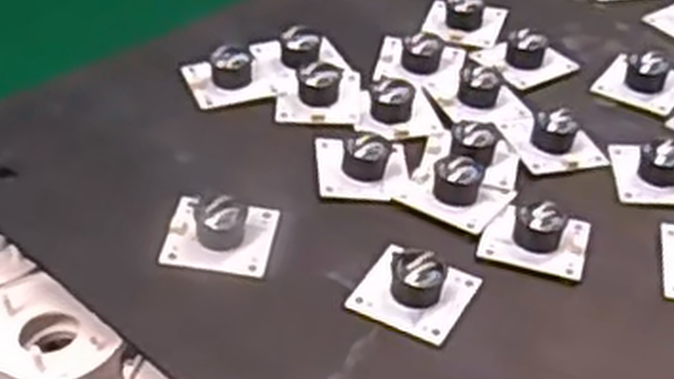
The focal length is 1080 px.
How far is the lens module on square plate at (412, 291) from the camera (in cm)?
43.5
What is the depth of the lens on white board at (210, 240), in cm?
45.5
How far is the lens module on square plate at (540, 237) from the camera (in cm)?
46.5
